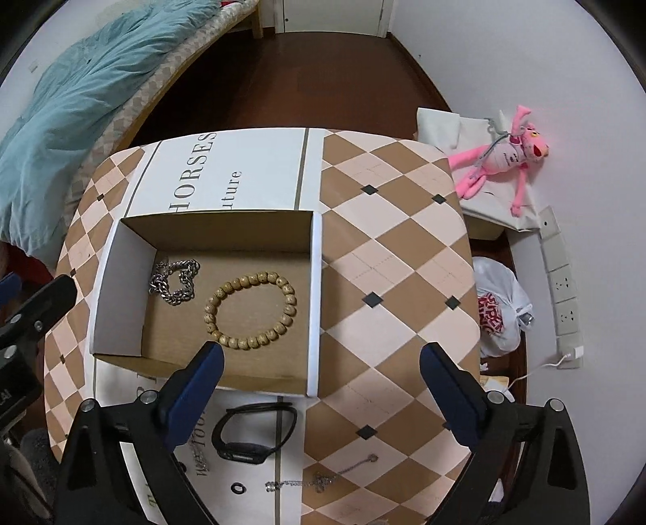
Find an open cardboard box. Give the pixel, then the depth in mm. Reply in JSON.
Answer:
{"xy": [117, 282], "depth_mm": 162}

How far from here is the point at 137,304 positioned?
0.190 meters

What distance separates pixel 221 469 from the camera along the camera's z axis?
163mm

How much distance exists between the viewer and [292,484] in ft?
0.535

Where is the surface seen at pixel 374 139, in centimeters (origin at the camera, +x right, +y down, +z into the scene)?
(6.9, -17.4, 28.1)

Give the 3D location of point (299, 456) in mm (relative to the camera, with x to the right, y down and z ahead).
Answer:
(-18, 157, 173)

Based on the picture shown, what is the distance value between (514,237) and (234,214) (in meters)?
0.825

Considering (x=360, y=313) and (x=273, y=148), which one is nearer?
(x=360, y=313)

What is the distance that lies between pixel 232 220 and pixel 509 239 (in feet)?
2.747

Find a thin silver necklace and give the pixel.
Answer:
(319, 479)

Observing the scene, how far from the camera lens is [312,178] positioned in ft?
0.839

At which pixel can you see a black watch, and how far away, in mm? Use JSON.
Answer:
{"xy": [250, 434], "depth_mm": 177}

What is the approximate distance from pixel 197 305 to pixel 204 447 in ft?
0.445

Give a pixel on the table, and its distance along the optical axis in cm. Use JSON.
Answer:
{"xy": [388, 250], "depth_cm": 23.3}

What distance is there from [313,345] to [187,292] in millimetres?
143

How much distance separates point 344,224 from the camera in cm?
23.9

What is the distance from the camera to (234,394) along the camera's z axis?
0.188 metres

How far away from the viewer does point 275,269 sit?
0.220 meters

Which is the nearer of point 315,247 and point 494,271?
point 315,247

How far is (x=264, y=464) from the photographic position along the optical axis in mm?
168

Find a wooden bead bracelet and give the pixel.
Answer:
(250, 310)

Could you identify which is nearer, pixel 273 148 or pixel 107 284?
pixel 107 284

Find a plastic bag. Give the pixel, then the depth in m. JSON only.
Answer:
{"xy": [501, 311], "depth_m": 0.464}
